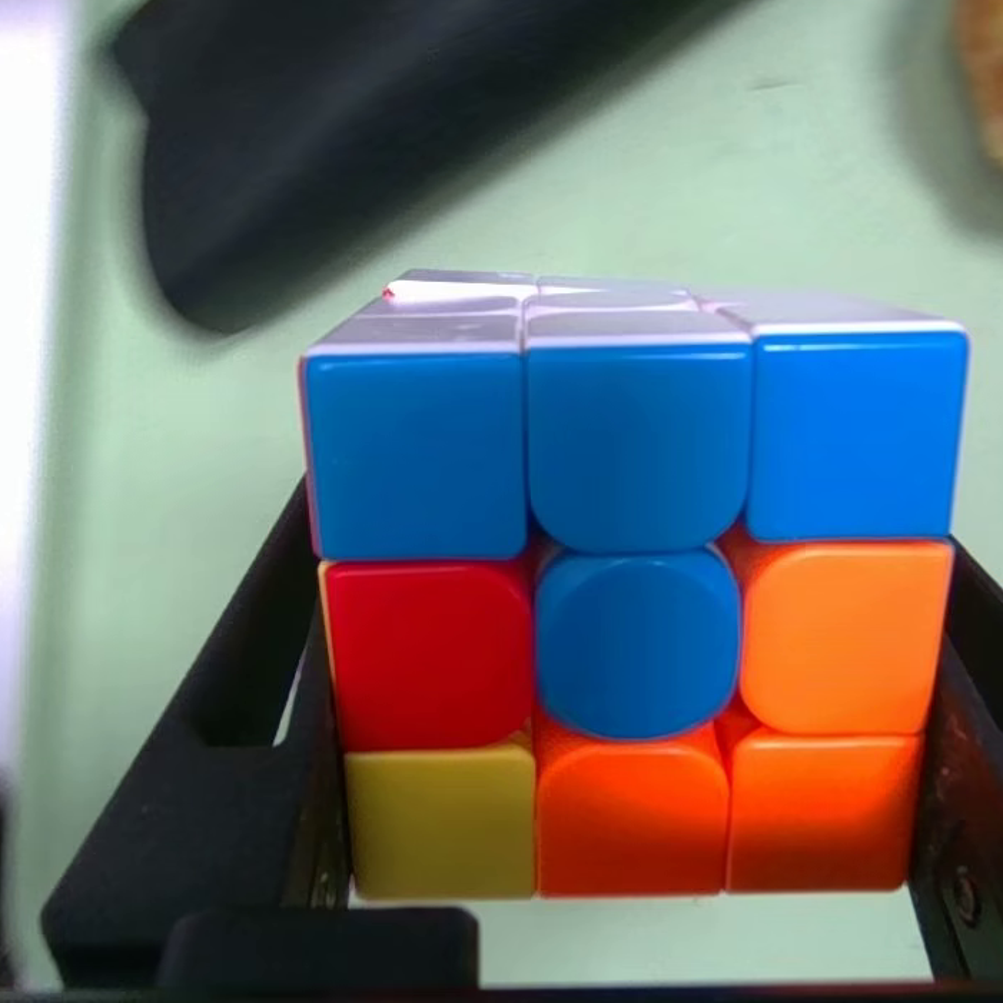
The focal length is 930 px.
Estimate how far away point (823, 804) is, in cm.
9.6
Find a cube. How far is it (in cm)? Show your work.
Pixel: (634, 588)
Edges: (537, 643), (737, 643)
Size in pixels = 737 - 537 = 200 px
Real size ≈ 1.9 cm
Depth = focal length × real size / size in pixels = 930 × 1.9 / 200 = 8.8 cm
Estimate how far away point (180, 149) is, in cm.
17.9
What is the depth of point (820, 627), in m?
0.090
